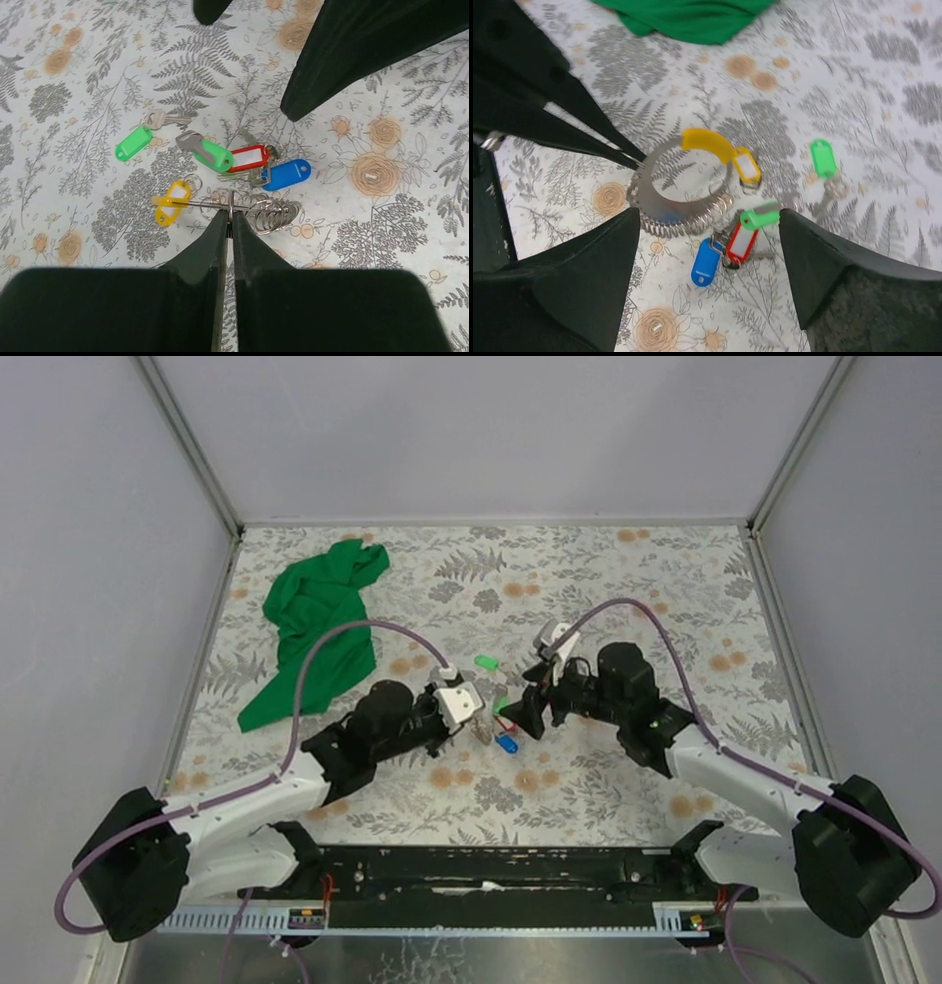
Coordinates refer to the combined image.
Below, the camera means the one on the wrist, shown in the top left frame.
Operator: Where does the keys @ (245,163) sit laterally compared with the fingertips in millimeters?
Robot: Estimate: 13 mm to the right.
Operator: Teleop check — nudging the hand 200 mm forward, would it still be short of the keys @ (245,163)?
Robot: no
